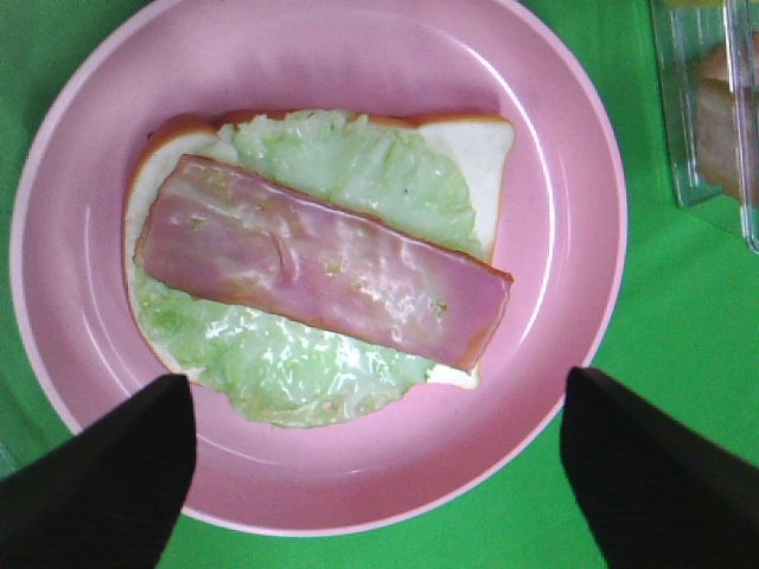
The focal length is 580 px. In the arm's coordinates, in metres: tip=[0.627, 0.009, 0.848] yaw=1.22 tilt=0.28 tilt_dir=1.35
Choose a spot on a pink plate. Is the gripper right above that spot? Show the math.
Pink plate: pixel (377, 56)
Going straight down, the gripper lands at: (308, 279)
Error right in the image ≈ 0.031 m
Error up in the image ≈ 0.070 m
Image right, in the arm's axes = (cos(yaw), sin(yaw)) = (cos(1.22), sin(1.22)) = (0.344, 0.939)
Image up, in the arm's axes = (-sin(yaw), cos(yaw)) = (-0.939, 0.344)
Move = error right × image right + error up × image up = 0.031 × (0.344, 0.939) + 0.070 × (-0.939, 0.344) = (-0.055, 0.053) m
New position = tip + move = (0.627, 0.009) + (-0.055, 0.053) = (0.572, 0.062) m
Length of the move = √((-0.055)² + 0.053²) = 0.076 m
Lined up (within 0.02 m)? 0.076 ≥ 0.02, so no
